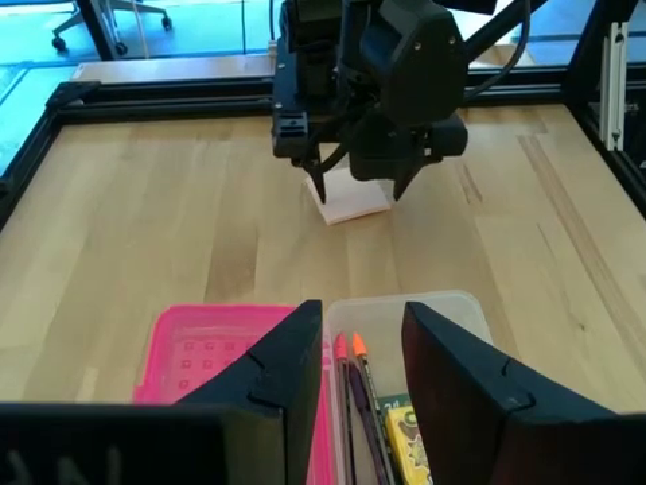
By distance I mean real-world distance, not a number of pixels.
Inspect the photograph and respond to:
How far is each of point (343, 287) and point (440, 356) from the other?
349 millimetres

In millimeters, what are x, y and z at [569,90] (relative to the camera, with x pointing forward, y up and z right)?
(609, 213, 347)

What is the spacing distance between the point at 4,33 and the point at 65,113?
323.5 cm

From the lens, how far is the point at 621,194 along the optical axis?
19.76 inches

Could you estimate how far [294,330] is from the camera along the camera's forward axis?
0.085m

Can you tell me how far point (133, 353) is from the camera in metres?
0.386

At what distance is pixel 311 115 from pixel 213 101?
10.67 inches

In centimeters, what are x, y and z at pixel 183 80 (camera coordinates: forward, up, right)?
(66.6, 24.8, -21.3)

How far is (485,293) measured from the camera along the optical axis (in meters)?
0.417

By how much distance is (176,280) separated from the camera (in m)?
0.437

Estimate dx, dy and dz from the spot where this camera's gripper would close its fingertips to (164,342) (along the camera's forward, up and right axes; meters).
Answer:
(0.247, -0.062, -0.140)

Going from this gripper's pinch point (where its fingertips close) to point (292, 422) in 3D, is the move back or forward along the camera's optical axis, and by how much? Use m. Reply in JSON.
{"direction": "back", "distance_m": 0.045}

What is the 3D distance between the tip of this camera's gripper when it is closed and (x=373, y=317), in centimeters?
28.0

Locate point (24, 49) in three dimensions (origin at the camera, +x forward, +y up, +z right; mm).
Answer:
(2816, 1253, -1935)

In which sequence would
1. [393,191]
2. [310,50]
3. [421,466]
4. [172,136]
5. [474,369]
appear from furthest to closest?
[172,136]
[393,191]
[310,50]
[421,466]
[474,369]

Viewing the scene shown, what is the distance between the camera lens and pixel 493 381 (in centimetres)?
6.5

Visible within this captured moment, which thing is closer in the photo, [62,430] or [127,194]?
[62,430]

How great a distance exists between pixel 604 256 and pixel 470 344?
44.9cm

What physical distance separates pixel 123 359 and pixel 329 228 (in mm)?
238

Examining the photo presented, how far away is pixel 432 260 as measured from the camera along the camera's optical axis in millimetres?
445

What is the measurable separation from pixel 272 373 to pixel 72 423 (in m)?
0.036

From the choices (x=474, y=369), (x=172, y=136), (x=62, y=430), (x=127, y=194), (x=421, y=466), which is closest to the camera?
(x=62, y=430)

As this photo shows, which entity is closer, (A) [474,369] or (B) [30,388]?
(A) [474,369]

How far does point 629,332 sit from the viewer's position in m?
0.387

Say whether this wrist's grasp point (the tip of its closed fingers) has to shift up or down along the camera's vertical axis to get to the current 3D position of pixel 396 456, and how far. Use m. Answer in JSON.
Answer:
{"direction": "down", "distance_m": 0.125}

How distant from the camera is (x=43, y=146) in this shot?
1.897ft

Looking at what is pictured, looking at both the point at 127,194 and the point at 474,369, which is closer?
the point at 474,369
